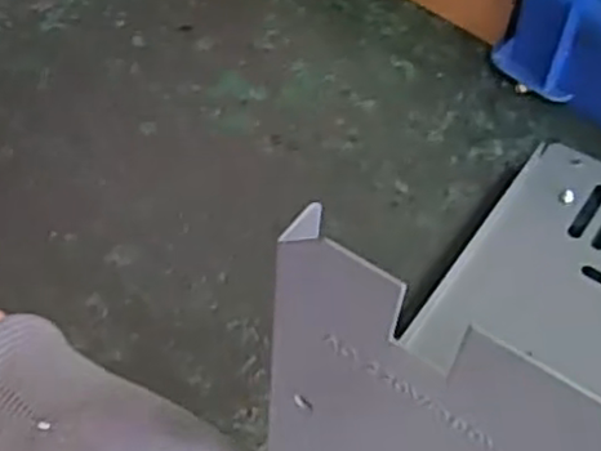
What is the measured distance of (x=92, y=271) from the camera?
0.366 meters

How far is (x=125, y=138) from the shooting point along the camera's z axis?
41.2 centimetres

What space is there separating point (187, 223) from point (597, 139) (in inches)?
7.96

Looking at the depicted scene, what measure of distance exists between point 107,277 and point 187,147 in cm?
8.6

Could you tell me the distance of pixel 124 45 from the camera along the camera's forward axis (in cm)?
45.3

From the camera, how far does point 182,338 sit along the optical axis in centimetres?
35.2

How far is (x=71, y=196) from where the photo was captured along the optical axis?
386 mm

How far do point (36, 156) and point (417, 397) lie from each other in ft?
0.975

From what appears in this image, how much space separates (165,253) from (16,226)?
2.89 inches

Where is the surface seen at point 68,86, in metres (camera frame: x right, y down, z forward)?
(-0.128, -0.076, 0.433)

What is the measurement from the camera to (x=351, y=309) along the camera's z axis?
0.495ft

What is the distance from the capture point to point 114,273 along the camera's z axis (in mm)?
366

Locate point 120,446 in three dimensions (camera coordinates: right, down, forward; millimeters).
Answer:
(-48, 58, 219)

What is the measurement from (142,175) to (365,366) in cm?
26.1

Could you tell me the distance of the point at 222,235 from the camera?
1.254 ft

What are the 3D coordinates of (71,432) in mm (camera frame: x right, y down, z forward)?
(-61, 55, 218)

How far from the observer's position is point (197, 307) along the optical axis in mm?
361
